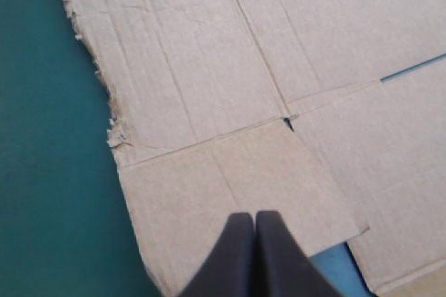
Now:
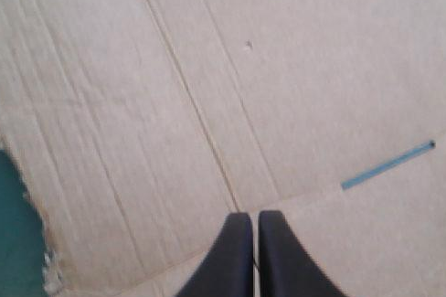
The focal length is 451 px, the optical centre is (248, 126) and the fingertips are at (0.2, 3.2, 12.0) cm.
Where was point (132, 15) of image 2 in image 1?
out of view
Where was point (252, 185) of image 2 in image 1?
[295, 78]
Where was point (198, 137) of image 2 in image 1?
[247, 39]
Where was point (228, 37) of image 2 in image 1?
out of view
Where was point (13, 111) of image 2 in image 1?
[91, 13]
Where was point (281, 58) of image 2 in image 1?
out of view
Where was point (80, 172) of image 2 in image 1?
[144, 58]
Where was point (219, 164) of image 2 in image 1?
[265, 61]
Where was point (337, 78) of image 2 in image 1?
out of view
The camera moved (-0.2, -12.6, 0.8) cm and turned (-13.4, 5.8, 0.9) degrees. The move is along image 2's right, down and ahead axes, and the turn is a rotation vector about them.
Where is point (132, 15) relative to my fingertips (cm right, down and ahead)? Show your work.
In image 1: out of view, so can't triangulate
Depth ≈ 26.1 cm
Right of the camera = (x - centre x) × depth / focal length = (132 - 248) × 26.1 / 451 = -6.7 cm
Down from the camera = (y - centre y) × depth / focal length = (15 - 126) × 26.1 / 451 = -6.4 cm
From the fingertips = (right, down, depth) - fingertips = (-6.7, -6.4, 26.1) - (0.2, 3.2, 12.0) = (-6.9, -9.6, 14.1) cm
Between the fingers? no
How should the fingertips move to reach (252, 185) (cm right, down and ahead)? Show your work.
In image 1: (295, 78)
Lens distortion: small
Without the rotation = (295, 78) rotated by (13.4, -5.8, -0.9) degrees = (249, -33)
Shift in y = -33 - 185 = -218 px
Pixels from centre = -33 - 126 = -159 px
Depth = (focal length × move down - pixels from centre × move ahead) / shift = (451 × (-12.6) - (-159) × 0.8) / (-218) = (-5682.6 - (-127.2)) / (-218) = -5555.4 / (-218) = 25.5 cm
Right of the camera = (x - centre x) × depth / focal length = (252 - 248) × 25.5 / 451 = 0.2 cm
Down from the camera = (y - centre y) × depth / focal length = (185 - 126) × 25.5 / 451 = 3.3 cm
From the fingertips = (right, down, depth) - fingertips = (0.2, 3.3, 25.5) - (0.2, 3.2, 12.0) = (0.0, 0.1, 13.5) cm
Between the fingers? no
